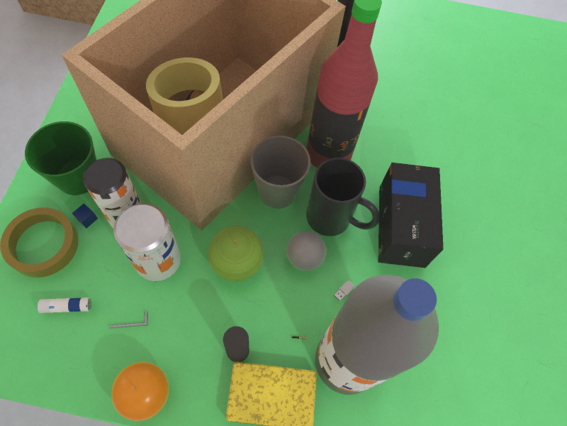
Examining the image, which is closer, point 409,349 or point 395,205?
point 409,349

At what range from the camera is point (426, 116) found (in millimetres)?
840

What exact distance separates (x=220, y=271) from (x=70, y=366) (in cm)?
22.9

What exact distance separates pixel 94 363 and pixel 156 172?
264 mm

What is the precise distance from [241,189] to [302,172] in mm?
103

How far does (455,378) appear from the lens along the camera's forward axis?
2.138ft

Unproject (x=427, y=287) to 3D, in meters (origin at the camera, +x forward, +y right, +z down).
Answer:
(0.377, 0.112, 0.058)

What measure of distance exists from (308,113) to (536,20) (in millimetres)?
542

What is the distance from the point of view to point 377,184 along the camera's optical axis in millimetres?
775

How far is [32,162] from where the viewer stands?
67.5 centimetres

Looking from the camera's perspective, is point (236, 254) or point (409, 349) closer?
point (409, 349)

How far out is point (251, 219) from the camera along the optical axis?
736mm

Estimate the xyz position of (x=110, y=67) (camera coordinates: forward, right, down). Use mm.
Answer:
(630, -225, -190)

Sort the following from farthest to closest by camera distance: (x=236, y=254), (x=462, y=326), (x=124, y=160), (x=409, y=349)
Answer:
(x=124, y=160)
(x=462, y=326)
(x=236, y=254)
(x=409, y=349)

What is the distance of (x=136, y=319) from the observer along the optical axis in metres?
0.661

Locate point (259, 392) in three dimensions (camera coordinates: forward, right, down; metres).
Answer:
(0.606, -0.031, 0.225)

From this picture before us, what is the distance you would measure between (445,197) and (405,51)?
12.12 inches

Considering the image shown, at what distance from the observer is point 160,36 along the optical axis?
0.670 m

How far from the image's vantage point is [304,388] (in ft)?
2.006

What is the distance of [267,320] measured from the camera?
2.201 feet

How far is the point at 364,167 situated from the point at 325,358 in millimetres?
340

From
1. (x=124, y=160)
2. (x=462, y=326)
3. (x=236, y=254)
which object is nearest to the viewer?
(x=236, y=254)

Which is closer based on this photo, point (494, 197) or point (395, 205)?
point (395, 205)
